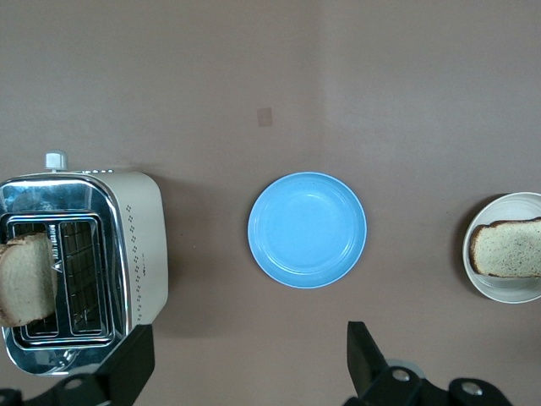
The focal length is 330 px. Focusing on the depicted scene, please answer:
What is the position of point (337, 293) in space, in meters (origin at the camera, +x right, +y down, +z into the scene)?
(0.115, 0.155, 0.583)

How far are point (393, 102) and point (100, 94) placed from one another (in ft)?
1.577

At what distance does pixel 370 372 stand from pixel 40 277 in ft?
1.332

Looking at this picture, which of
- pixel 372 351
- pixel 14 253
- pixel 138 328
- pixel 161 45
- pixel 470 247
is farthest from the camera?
pixel 470 247

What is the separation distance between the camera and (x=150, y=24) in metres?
0.515

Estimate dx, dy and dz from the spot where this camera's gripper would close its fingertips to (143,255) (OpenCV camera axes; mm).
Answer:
(-163, 2, 272)

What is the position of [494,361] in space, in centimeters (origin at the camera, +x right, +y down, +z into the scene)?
(41.7, 29.1, 61.0)

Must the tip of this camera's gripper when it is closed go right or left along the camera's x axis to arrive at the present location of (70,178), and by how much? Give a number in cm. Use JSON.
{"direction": "left", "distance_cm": 21.9}

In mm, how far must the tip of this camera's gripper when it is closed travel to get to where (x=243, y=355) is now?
479

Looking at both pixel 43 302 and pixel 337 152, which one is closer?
pixel 43 302

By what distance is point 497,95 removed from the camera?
0.546 metres

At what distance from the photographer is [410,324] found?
1.953 feet

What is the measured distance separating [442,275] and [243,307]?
36.1cm

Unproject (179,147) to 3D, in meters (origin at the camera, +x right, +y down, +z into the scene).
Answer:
(-0.155, -0.098, 0.541)

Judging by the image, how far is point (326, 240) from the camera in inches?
22.11

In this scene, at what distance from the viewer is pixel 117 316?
1.297 feet

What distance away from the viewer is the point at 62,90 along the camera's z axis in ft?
1.718

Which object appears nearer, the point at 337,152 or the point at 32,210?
the point at 32,210

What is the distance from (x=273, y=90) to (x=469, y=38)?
33.4 cm

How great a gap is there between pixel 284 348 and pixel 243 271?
163mm

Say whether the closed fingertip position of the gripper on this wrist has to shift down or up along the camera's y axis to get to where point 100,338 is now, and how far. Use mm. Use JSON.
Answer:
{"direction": "down", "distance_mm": 99}

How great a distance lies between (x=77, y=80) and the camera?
0.522m

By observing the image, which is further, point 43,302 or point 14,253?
point 43,302

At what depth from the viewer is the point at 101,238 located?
1.251 feet

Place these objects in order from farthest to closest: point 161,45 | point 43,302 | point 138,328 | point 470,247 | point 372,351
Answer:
point 470,247, point 161,45, point 43,302, point 138,328, point 372,351

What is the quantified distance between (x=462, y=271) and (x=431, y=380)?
0.712 ft

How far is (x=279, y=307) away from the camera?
1.913ft
